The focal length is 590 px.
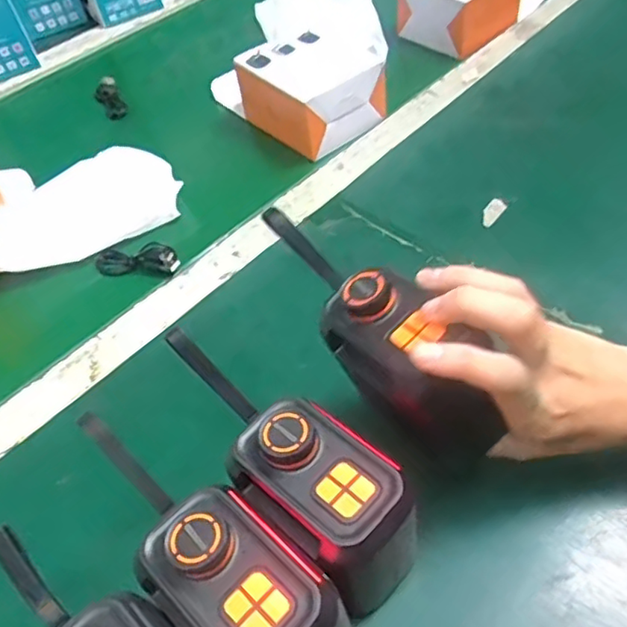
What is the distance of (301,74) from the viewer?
57.1 cm

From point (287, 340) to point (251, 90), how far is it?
0.30 metres

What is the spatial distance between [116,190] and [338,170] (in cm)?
20.2

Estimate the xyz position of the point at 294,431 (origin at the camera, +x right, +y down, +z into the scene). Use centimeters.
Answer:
(-0.8, 5.4, 26.4)

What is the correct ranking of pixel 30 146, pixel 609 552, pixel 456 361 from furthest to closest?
pixel 30 146 > pixel 609 552 > pixel 456 361

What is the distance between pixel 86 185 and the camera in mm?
562

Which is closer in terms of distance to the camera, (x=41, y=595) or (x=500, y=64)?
(x=41, y=595)

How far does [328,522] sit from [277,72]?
0.46 m

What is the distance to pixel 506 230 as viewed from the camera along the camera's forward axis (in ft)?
1.73

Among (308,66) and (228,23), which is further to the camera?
(228,23)

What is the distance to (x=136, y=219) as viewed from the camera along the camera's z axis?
53.8 cm

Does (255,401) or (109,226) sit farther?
(109,226)

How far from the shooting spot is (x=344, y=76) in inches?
21.87

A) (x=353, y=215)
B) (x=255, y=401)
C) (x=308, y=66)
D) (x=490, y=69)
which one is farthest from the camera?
(x=490, y=69)

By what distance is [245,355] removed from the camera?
43.2 cm

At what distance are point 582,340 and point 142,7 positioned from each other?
0.78 metres

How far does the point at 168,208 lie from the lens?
54.7cm

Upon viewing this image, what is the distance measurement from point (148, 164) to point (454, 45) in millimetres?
371

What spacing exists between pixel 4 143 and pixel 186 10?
307 millimetres

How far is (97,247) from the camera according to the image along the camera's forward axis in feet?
1.71

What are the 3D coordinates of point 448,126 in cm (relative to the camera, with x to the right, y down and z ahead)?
(13.7, -18.5, 58.7)

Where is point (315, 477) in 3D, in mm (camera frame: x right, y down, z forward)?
(2, 74, 260)

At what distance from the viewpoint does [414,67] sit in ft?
2.64
